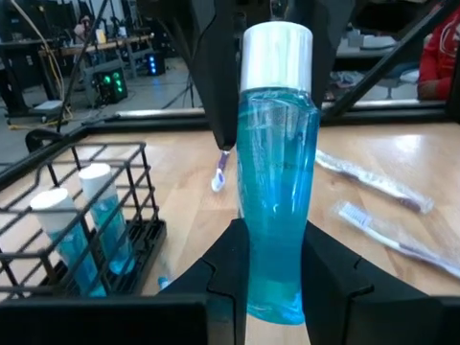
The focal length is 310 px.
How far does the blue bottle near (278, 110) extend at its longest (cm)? 9.0cm.
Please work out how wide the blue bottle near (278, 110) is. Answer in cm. 2.3cm.
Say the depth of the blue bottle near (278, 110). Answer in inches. 3.6in.
